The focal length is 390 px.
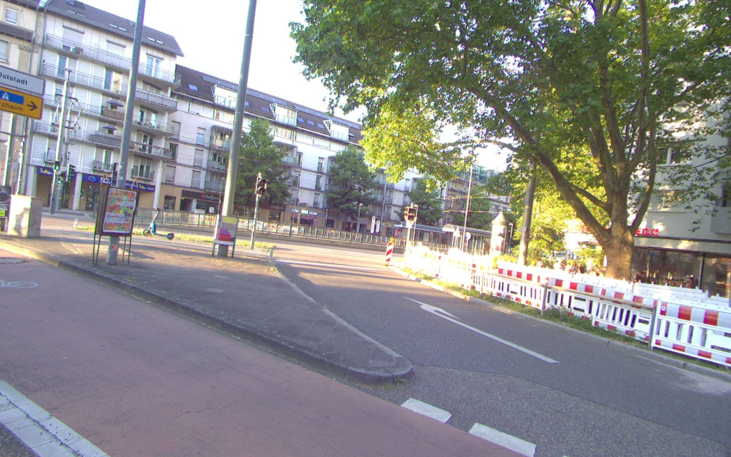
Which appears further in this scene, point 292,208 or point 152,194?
point 292,208

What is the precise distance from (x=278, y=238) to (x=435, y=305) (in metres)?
23.7

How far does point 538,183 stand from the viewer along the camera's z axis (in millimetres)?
23182

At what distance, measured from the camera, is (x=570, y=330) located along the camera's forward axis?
8.85 metres

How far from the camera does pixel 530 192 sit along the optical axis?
67.8 feet

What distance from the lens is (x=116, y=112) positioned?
42.6m

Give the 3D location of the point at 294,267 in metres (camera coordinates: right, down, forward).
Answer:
(-2.47, 1.30, 13.63)

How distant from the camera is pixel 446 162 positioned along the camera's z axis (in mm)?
23716

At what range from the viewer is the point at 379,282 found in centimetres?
1278

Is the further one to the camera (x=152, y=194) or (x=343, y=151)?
(x=343, y=151)

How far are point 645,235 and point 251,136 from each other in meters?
42.6

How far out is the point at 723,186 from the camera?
22307 millimetres

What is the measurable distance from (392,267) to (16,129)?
4140 cm

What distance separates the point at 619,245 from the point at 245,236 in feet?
78.1

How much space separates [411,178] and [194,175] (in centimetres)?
3832

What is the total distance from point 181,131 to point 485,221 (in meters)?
54.6

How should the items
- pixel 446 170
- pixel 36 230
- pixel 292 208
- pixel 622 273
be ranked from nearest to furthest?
1. pixel 36 230
2. pixel 622 273
3. pixel 446 170
4. pixel 292 208

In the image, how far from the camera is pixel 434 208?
6735 cm

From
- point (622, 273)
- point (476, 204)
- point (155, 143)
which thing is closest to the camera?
point (622, 273)

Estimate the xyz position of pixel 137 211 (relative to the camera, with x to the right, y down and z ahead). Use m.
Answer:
(-4.82, -0.34, 8.26)

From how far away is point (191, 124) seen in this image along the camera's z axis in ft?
168

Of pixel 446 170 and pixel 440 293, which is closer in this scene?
pixel 440 293

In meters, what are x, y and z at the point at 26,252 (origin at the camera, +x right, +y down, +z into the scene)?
(-7.21, 0.49, 8.31)
